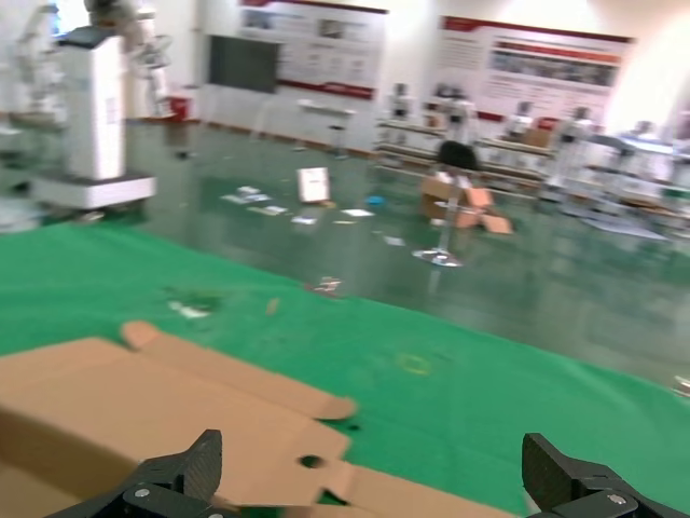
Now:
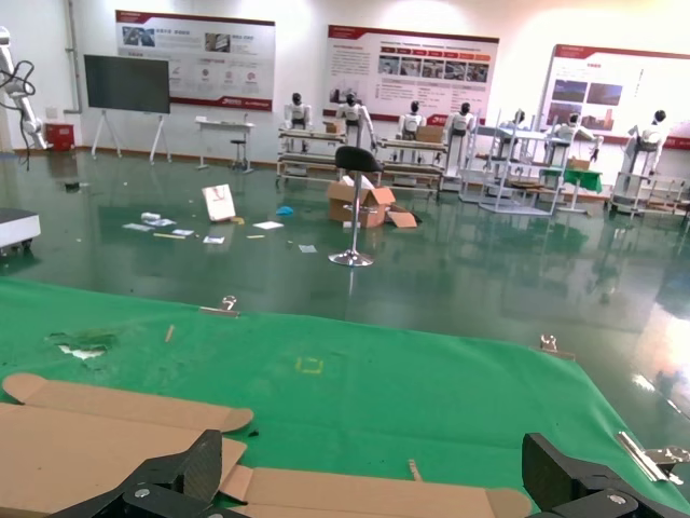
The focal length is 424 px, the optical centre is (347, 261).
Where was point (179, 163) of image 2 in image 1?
[278, 143]
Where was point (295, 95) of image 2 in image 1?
[400, 86]
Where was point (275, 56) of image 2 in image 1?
[384, 45]
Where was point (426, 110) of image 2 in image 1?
[535, 112]
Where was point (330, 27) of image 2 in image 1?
[444, 18]
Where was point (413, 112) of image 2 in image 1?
[521, 113]
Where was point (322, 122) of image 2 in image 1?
[422, 115]
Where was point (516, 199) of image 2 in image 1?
[626, 217]
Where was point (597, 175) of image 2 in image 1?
out of view
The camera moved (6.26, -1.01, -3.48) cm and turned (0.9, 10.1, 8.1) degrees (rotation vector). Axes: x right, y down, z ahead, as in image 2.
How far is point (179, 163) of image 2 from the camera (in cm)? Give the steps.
Match in image 1: (278, 143)
Lens distortion: small
Without the rotation = (278, 143) rotated by (-0.9, -10.1, -8.1) degrees = (182, 161)
Shift in x = 182 - 179 = 3 px, too small to triangulate
Estimated depth ≈ 526.4 cm
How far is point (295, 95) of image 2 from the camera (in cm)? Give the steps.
Match in image 1: (400, 86)
Lens distortion: small
Without the rotation = (400, 86) rotated by (-0.9, -10.1, -8.1) degrees = (301, 94)
Shift in x = 301 - 295 = 6 px, too small to triangulate
Estimated depth ≈ 476.7 cm
